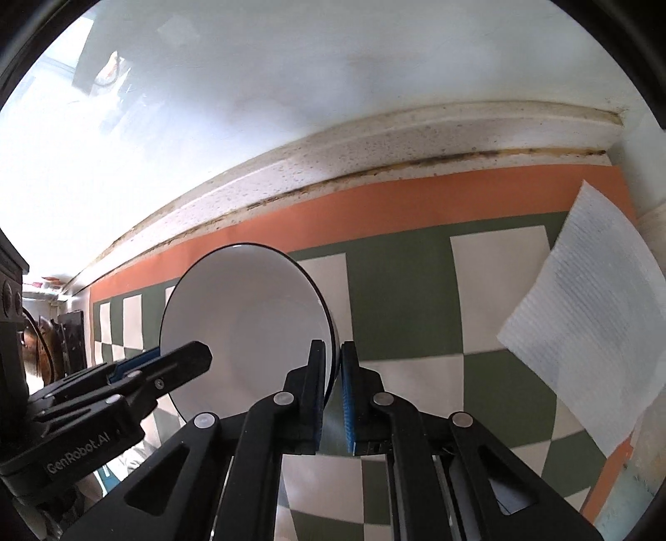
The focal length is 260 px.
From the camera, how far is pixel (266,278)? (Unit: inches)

5.7 inches

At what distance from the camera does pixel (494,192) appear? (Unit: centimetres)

14.8 centimetres

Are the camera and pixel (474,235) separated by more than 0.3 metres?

no

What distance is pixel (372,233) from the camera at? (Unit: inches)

7.1 inches

